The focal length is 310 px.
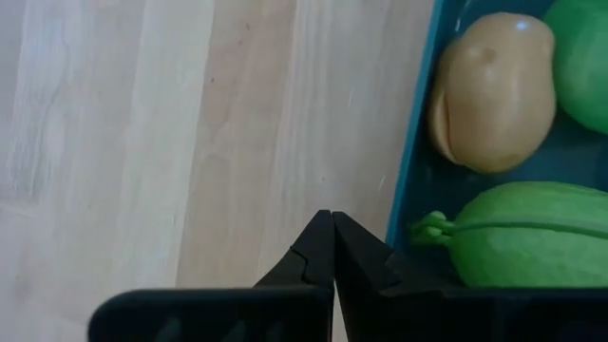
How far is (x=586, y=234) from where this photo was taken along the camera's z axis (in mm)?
89

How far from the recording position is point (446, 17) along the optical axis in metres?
0.137

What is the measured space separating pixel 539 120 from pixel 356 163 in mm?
72

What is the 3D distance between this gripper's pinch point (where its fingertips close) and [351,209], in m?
0.040

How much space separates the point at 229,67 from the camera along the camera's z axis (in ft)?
0.540

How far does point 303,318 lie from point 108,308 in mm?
22

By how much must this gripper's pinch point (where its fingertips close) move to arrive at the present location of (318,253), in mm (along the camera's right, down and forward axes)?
(-7, 0, -36)

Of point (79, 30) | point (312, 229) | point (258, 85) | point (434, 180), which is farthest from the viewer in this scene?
point (79, 30)

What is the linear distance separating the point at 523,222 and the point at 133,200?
18.8 centimetres

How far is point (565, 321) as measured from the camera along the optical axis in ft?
0.119

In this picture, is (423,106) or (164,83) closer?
(423,106)

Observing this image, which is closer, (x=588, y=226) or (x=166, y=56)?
(x=588, y=226)

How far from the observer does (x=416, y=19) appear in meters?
0.142

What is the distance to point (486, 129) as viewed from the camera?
10.6 centimetres

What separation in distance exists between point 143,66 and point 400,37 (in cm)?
14.3

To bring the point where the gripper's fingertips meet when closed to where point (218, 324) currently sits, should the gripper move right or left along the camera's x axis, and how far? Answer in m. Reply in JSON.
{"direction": "left", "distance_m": 0.020}

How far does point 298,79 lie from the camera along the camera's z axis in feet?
0.509

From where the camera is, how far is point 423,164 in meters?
0.136

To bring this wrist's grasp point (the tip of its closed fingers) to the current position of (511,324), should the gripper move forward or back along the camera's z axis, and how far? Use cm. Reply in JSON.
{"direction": "back", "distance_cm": 7.3}

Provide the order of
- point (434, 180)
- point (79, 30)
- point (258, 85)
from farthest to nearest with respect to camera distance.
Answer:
point (79, 30)
point (258, 85)
point (434, 180)

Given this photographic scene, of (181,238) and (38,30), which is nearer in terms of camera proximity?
(181,238)

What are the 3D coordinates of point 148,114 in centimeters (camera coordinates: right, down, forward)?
(-9.1, -3.4, 17.6)

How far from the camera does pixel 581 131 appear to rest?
0.118 meters

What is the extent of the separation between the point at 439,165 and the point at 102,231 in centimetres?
19.0

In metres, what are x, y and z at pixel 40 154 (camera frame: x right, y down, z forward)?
(-0.171, -0.013, 0.195)

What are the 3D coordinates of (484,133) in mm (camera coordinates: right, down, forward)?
(62, -14, 107)

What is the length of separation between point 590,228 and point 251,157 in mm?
135
